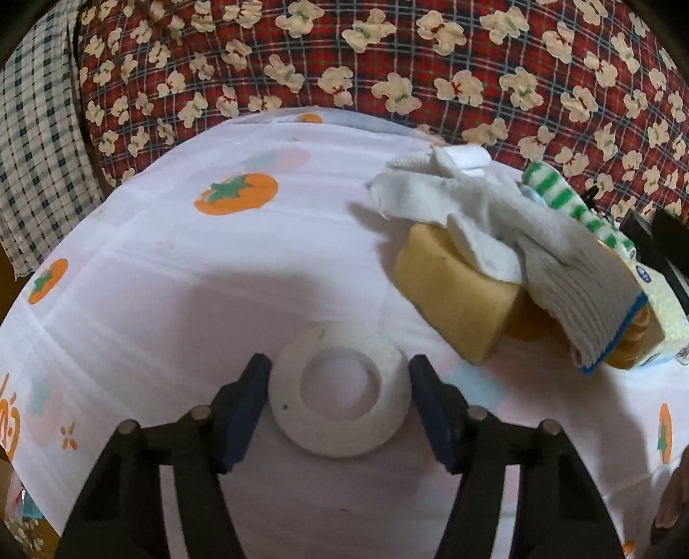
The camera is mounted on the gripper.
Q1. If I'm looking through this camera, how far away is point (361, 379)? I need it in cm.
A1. approximately 12.2 centimetres

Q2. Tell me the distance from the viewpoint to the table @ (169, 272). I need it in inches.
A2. approximately 6.4 inches

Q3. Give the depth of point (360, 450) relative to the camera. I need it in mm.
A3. approximately 94 millimetres

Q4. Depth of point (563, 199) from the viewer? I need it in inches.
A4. approximately 9.6 inches

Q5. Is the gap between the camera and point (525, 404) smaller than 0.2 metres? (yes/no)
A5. yes

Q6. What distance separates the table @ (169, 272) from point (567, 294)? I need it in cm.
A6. approximately 23.7 centimetres

